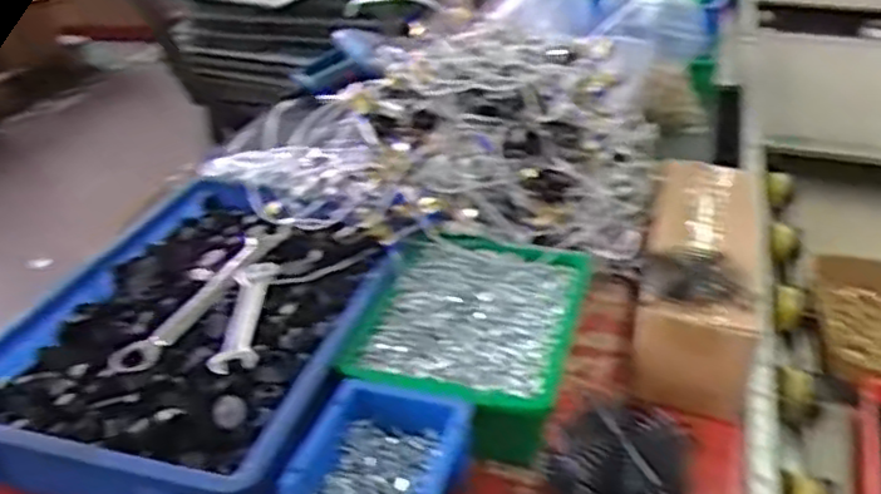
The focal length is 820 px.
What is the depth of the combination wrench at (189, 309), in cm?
76.0
